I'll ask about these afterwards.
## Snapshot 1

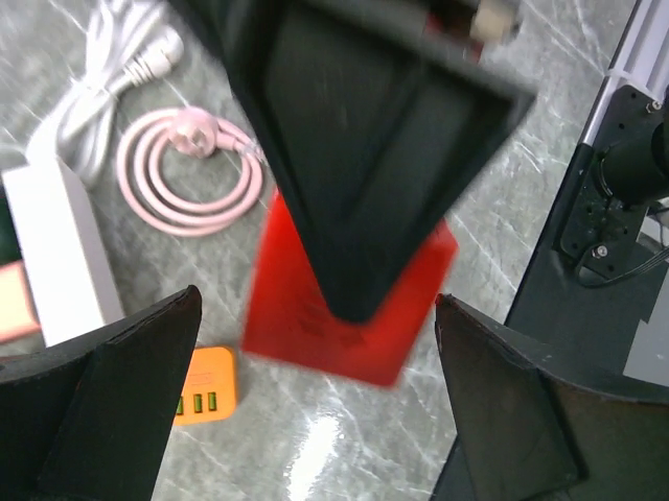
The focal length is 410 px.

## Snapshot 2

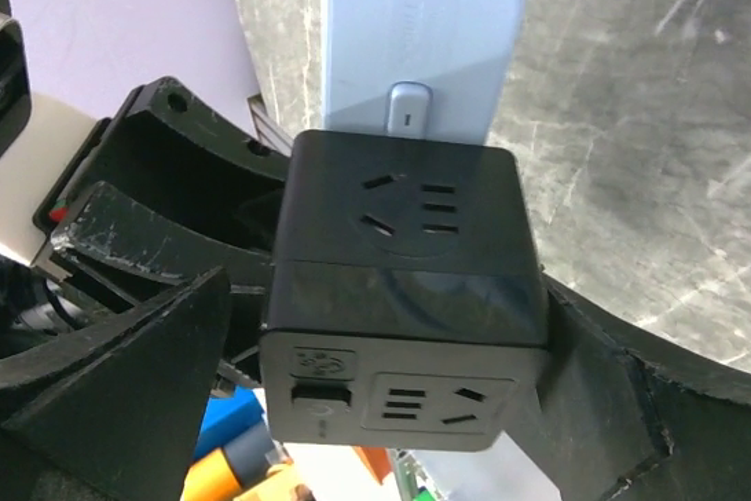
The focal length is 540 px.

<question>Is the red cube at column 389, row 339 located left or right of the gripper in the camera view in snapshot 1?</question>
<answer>Right</answer>
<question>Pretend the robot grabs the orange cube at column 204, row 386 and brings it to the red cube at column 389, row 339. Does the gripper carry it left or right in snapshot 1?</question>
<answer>Right</answer>
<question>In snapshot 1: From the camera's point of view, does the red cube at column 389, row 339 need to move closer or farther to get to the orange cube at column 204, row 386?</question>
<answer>Farther</answer>
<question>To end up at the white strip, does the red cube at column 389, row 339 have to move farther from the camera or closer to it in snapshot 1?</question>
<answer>Farther</answer>
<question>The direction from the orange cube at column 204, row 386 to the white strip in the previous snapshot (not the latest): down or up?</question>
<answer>Up</answer>
